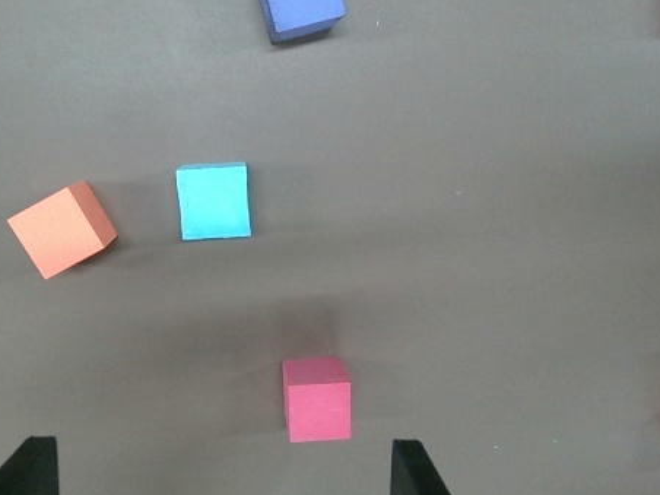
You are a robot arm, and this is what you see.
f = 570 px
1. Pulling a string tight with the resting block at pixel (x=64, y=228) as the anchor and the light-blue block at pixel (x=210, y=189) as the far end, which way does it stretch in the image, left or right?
right
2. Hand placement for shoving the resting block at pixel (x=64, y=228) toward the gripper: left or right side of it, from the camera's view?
left
